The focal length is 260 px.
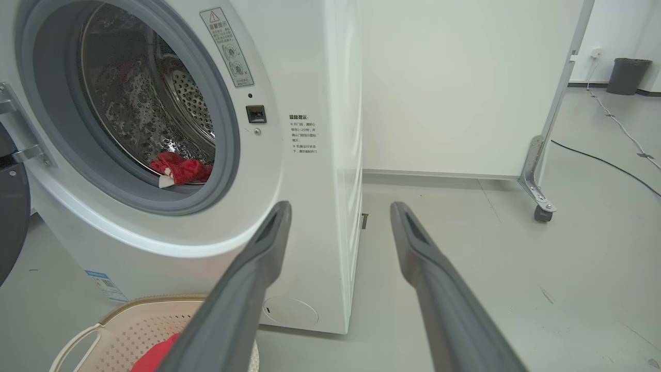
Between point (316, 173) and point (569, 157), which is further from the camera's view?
point (569, 157)

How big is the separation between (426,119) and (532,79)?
0.973 feet

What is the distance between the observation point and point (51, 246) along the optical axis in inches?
31.13

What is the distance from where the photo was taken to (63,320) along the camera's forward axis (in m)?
0.56

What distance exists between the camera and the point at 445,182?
1.00 meters

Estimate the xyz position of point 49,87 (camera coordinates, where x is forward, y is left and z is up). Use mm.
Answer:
(333, 388, 134)

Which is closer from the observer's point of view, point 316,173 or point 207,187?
point 316,173

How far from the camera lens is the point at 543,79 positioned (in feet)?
2.27

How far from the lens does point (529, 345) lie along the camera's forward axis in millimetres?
470

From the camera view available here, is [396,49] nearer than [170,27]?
No

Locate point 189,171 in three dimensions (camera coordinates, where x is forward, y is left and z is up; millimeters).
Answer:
(454, 250, 22)

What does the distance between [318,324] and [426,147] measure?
2.149 feet

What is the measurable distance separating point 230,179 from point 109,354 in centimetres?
37.9

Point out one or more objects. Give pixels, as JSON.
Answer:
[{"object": "dark bin", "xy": [627, 75]}]

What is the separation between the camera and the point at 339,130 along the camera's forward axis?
0.937ft

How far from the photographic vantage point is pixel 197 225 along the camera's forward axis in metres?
0.40

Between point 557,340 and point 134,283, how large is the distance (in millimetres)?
844

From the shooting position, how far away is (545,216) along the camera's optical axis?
74.9 cm
